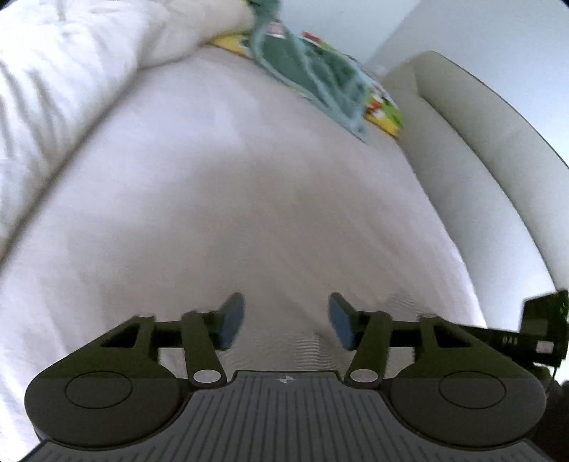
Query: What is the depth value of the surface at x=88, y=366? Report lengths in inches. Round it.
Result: 2 in.
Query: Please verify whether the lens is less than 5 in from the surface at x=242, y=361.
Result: Nope.
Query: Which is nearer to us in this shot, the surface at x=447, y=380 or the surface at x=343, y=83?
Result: The surface at x=447, y=380.
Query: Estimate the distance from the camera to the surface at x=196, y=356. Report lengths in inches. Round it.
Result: 3 in.
